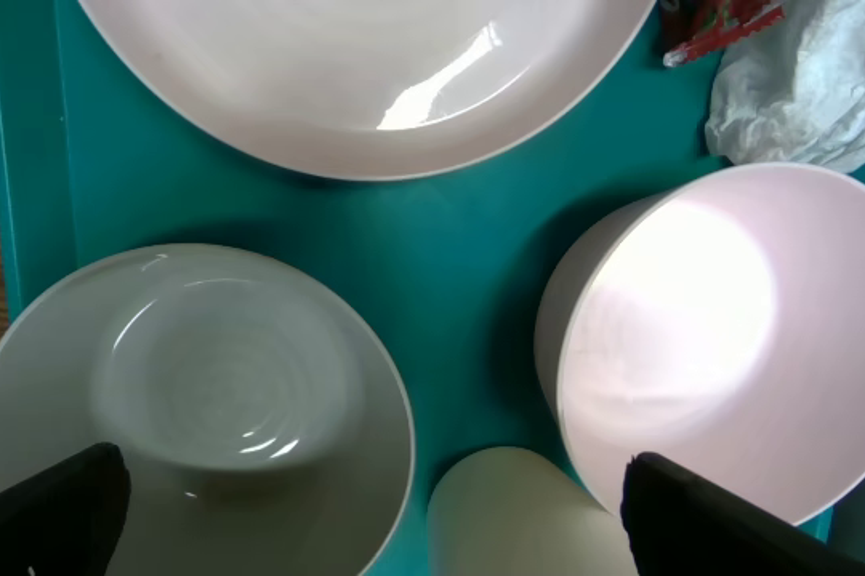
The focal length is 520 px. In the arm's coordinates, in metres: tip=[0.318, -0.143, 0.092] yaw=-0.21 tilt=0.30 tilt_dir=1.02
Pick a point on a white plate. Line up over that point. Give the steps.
White plate: at (353, 88)
Where the gripper would land: (351, 353)
Error right in the image ≈ 0.001 m
Error up in the image ≈ 0.084 m
Image right, in the arm's axes = (cos(yaw), sin(yaw)) = (cos(-0.21), sin(-0.21)) = (0.978, -0.208)
Image up, in the arm's axes = (-sin(yaw), cos(yaw)) = (0.208, 0.978)
Move = error right × image right + error up × image up = 0.001 × (0.978, -0.208) + 0.084 × (0.208, 0.978) = (0.018, 0.082) m
New position = tip + move = (0.318, -0.143) + (0.018, 0.082) = (0.336, -0.061) m
Distance to move = √(0.018² + 0.082²) = 0.084 m
Lined up before moving (within 0.02 m)? 0.084 ≥ 0.02, so no
